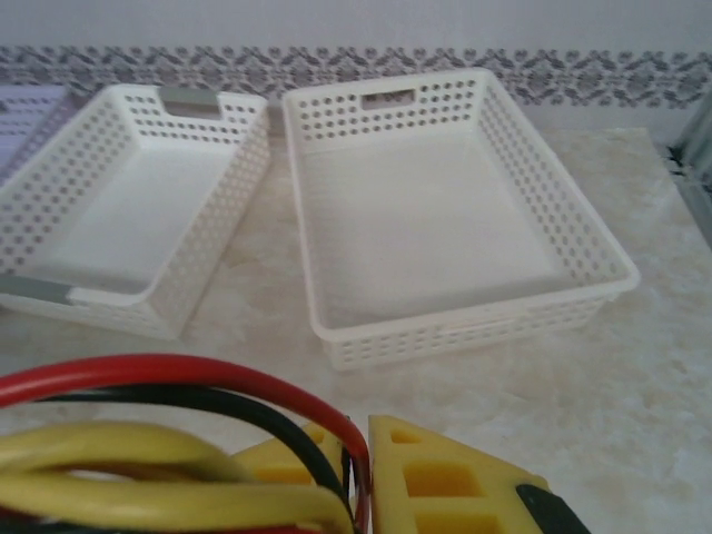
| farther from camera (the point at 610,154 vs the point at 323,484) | the point at 610,154 |
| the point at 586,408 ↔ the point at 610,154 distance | 35.5 cm |
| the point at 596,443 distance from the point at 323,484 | 34.7 cm |
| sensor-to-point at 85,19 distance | 52.6 cm |
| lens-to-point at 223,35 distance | 52.8 cm |
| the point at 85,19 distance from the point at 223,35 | 16.8 cm |
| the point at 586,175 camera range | 52.7 cm |
